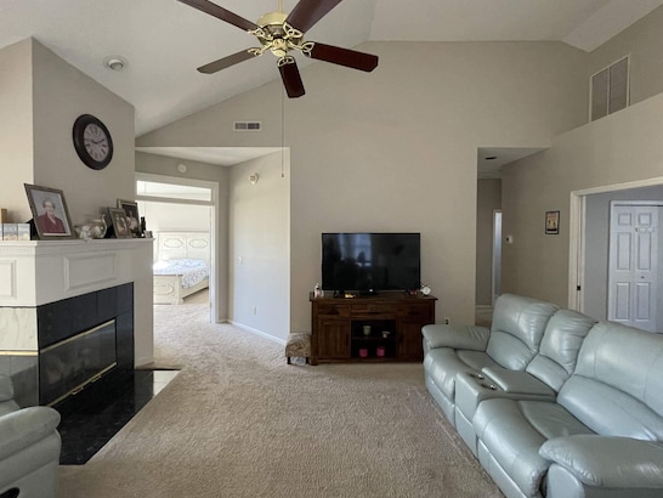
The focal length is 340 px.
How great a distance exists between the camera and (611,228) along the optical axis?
476 cm

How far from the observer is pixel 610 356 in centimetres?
210

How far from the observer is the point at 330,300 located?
403 centimetres

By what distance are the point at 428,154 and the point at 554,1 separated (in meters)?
2.02

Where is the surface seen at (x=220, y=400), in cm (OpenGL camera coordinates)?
(-103, -138, -317)

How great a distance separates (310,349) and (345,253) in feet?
3.98

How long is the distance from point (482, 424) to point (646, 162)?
3.13 meters

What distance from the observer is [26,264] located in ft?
8.07

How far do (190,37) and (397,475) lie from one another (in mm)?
3807

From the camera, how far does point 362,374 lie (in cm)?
384

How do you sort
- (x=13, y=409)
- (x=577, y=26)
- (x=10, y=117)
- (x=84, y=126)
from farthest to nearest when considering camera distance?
1. (x=577, y=26)
2. (x=84, y=126)
3. (x=10, y=117)
4. (x=13, y=409)

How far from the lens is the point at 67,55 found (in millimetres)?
2715

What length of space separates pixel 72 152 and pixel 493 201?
22.2ft

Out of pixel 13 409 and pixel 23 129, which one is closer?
pixel 13 409

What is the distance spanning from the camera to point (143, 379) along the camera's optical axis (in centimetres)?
357

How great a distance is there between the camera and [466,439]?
2.47 metres

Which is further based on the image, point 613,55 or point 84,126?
point 613,55

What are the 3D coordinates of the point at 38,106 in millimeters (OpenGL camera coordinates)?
(-2254, 1098, -2518)

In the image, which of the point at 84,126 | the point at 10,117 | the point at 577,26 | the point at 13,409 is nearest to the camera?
the point at 13,409

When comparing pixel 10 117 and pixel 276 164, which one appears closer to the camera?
pixel 10 117

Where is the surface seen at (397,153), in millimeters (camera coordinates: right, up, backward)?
(866, 1273, -4570)

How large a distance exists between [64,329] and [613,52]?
665 centimetres

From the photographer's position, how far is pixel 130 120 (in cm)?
367
